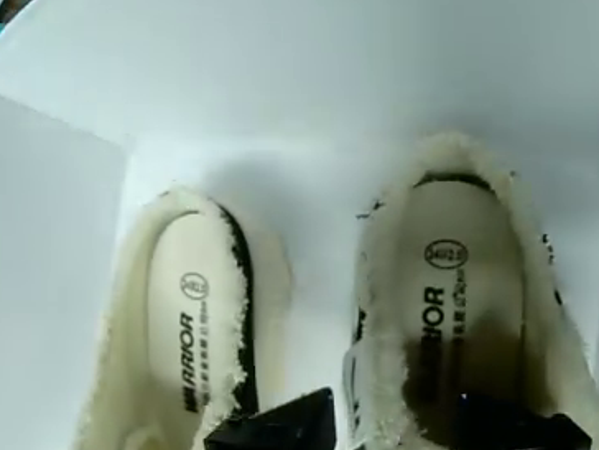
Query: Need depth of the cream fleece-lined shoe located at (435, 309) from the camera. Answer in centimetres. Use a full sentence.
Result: The depth of the cream fleece-lined shoe located at (435, 309) is 12.6 centimetres.
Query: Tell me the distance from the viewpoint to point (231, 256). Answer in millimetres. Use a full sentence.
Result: Point (231, 256) has a depth from the camera of 142 millimetres.
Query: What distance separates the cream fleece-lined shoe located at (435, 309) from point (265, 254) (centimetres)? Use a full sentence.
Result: Taking depth into account, the cream fleece-lined shoe located at (435, 309) and point (265, 254) are 7.7 centimetres apart.
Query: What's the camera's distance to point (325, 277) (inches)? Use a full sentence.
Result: Point (325, 277) sits 6.4 inches from the camera.
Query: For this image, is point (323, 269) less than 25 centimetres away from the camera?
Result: Yes
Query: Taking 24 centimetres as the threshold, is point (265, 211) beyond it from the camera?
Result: No
